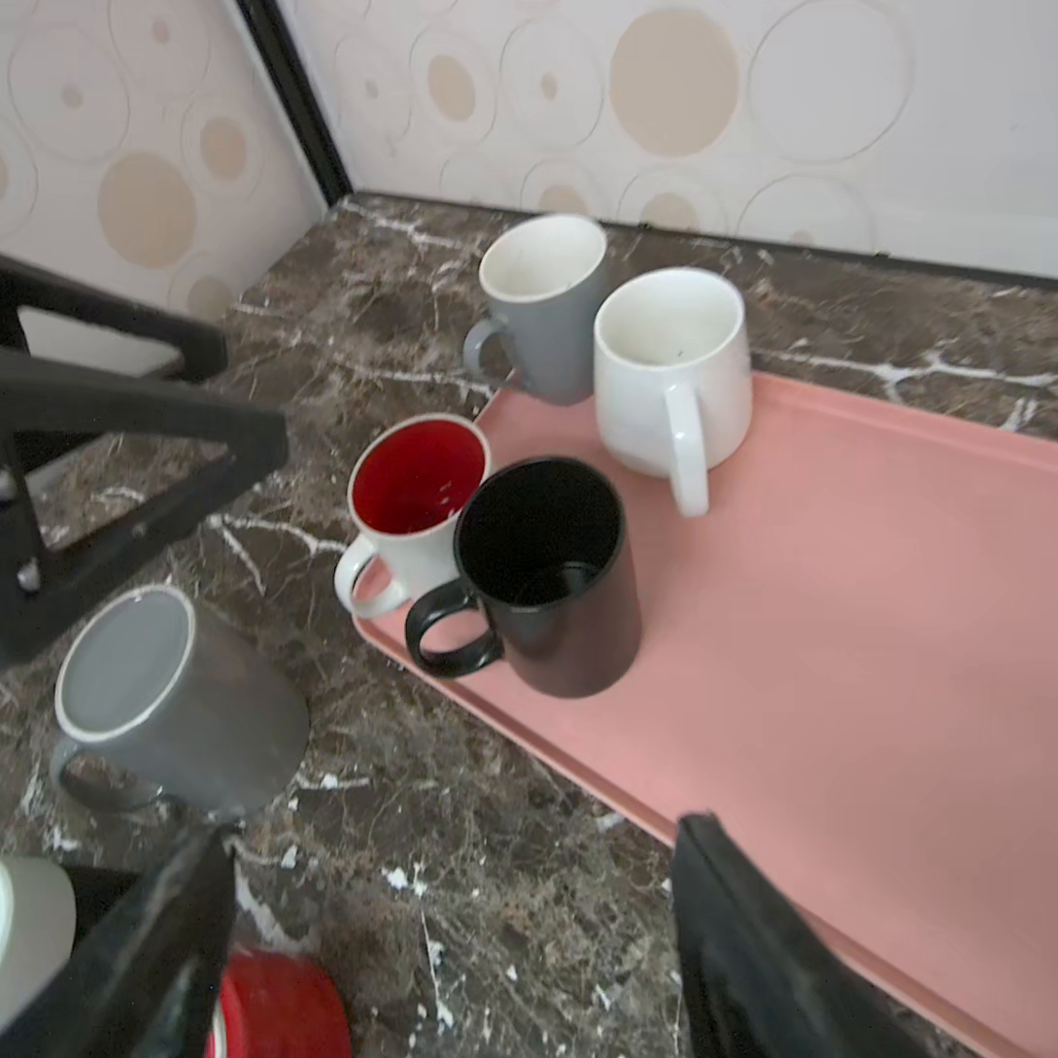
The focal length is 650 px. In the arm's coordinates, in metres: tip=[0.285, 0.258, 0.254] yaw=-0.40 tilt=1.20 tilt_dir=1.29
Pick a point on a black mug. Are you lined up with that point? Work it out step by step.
Black mug: at (538, 545)
Where the gripper would land if lowered straight down: (616, 1002)
Error right in the picture ≈ -0.007 m
Error up in the picture ≈ 0.193 m
Picture right, in the arm's axes = (cos(yaw), sin(yaw)) = (cos(-0.40), sin(-0.40)) = (0.921, -0.389)
Picture up, in the arm's axes = (-sin(yaw), cos(yaw)) = (0.389, 0.921)
Move = error right · picture right + error up · picture up = -0.007 · (0.921, -0.389) + 0.193 · (0.389, 0.921) = (0.069, 0.180) m
Target = tip + move = (0.285, 0.258) + (0.069, 0.180) = (0.354, 0.438) m
Distance to move = √(0.069² + 0.180²) = 0.193 m
Lined up (within 0.02 m)? 0.193 ≥ 0.02, so no
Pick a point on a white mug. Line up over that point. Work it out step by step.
White mug: at (674, 395)
Where the gripper would land if lowered straight down: (616, 1002)
Error right in the picture ≈ 0.080 m
Error up in the picture ≈ 0.236 m
Picture right, in the arm's axes = (cos(yaw), sin(yaw)) = (cos(-0.40), sin(-0.40)) = (0.921, -0.389)
Picture up, in the arm's axes = (-sin(yaw), cos(yaw)) = (0.389, 0.921)
Move = error right · picture right + error up · picture up = 0.080 · (0.921, -0.389) + 0.236 · (0.389, 0.921) = (0.165, 0.186) m
Target = tip + move = (0.285, 0.258) + (0.165, 0.186) = (0.450, 0.444) m
Distance to move = √(0.165² + 0.186²) = 0.249 m
Lined up before the move (within 0.02 m)? 0.249 ≥ 0.02, so no
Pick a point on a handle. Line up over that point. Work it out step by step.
Handle: at (447, 597)
Where the gripper would land if lowered straight down: (616, 1002)
Error right in the picture ≈ -0.047 m
Error up in the picture ≈ 0.142 m
Picture right, in the arm's axes = (cos(yaw), sin(yaw)) = (cos(-0.40), sin(-0.40)) = (0.921, -0.389)
Picture up, in the arm's axes = (-sin(yaw), cos(yaw)) = (0.389, 0.921)
Move = error right · picture right + error up · picture up = -0.047 · (0.921, -0.389) + 0.142 · (0.389, 0.921) = (0.012, 0.149) m
Target = tip + move = (0.285, 0.258) + (0.012, 0.149) = (0.297, 0.407) m
Distance to move = √(0.012² + 0.149²) = 0.149 m
Lined up before the move (within 0.02 m)? 0.149 ≥ 0.02, so no
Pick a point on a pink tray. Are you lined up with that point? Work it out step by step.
Pink tray: at (920, 674)
Where the gripper would land if lowered straight down: (616, 1002)
Error right in the picture ≈ 0.161 m
Error up in the picture ≈ 0.110 m
Picture right, in the arm's axes = (cos(yaw), sin(yaw)) = (cos(-0.40), sin(-0.40)) = (0.921, -0.389)
Picture up, in the arm's axes = (-sin(yaw), cos(yaw)) = (0.389, 0.921)
Move = error right · picture right + error up · picture up = 0.161 · (0.921, -0.389) + 0.110 · (0.389, 0.921) = (0.191, 0.039) m
Target = tip + move = (0.285, 0.258) + (0.191, 0.039) = (0.476, 0.297) m
Distance to move = √(0.191² + 0.039²) = 0.195 m
Lined up (within 0.02 m)? 0.195 ≥ 0.02, so no
